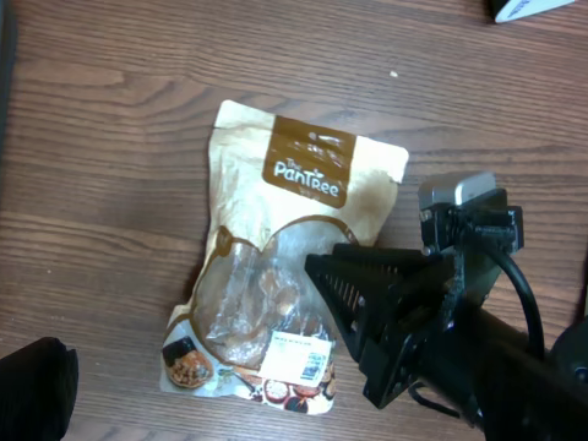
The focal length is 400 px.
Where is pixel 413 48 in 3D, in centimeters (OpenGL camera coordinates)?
(10.0, 14.5, -34.2)

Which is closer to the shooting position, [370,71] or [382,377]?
[382,377]

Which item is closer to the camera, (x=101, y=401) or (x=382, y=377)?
(x=382, y=377)

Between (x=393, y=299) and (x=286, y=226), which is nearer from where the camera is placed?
(x=393, y=299)

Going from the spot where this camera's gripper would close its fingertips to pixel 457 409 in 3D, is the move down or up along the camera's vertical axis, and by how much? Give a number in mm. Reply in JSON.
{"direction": "down", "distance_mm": 65}

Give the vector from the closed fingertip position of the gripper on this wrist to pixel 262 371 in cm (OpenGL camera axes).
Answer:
(-1.6, -8.1, -20.5)

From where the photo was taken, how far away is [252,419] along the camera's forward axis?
0.329 meters

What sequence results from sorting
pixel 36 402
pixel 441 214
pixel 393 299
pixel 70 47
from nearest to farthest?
pixel 36 402, pixel 441 214, pixel 393 299, pixel 70 47

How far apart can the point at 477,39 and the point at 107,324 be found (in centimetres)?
39.0

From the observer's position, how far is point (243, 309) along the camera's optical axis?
0.985 ft

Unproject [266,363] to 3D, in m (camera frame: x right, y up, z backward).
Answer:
(-0.021, -0.108, -0.300)

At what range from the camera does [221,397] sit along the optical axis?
0.325m

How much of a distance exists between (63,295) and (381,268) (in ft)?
0.814

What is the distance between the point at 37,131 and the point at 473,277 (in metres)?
0.327

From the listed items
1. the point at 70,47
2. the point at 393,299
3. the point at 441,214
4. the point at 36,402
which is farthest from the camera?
the point at 70,47

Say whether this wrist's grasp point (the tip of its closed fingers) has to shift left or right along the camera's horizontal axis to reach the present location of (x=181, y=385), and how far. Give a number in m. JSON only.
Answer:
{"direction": "left", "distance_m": 0.078}

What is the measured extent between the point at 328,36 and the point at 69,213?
256 mm

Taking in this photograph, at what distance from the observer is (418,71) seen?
342 mm

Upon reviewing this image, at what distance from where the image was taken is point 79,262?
0.307m

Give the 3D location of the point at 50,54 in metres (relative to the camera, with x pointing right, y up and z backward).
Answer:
(-0.193, 0.132, -0.301)

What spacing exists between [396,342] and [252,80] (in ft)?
0.746

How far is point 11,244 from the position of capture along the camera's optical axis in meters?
0.300

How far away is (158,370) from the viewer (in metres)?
0.318

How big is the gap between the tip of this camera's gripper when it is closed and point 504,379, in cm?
5.2

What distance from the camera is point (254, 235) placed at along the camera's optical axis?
307 mm

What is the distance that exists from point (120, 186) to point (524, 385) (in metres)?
0.301

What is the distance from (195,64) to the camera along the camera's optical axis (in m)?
0.317
